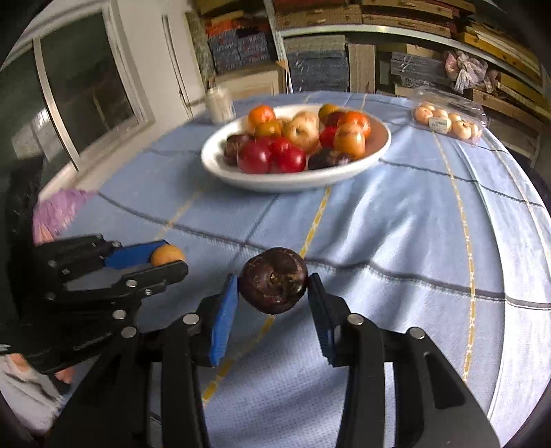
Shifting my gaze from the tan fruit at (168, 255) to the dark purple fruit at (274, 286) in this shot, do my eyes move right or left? right
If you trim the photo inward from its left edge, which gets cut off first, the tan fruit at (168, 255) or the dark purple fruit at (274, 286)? the tan fruit
